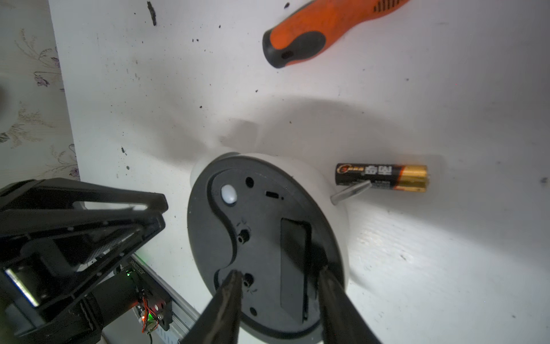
(1) From this photo, how wide is the battery near 383,178?
Solution: About 1.4 cm.
(2) How far is the battery near 383,178 to the orange-and-black screwdriver near 321,26?
Solution: About 8.7 cm.
